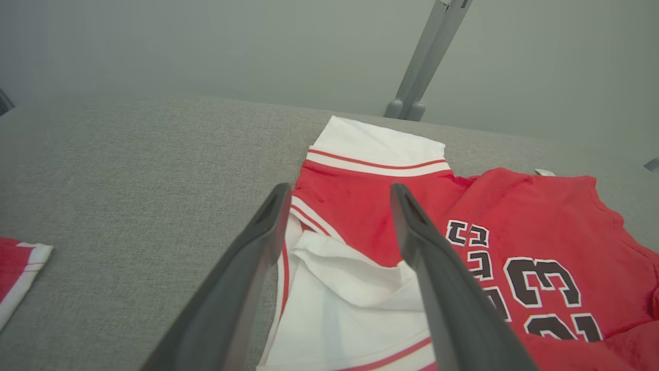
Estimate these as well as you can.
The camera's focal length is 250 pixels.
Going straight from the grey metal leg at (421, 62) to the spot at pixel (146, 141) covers 22.6 in.
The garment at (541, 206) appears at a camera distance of 10.8 in.
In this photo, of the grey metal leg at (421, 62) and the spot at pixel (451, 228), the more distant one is the grey metal leg at (421, 62).
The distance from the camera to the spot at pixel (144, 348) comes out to 5.8 in.
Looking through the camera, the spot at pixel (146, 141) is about 9.9 in away.
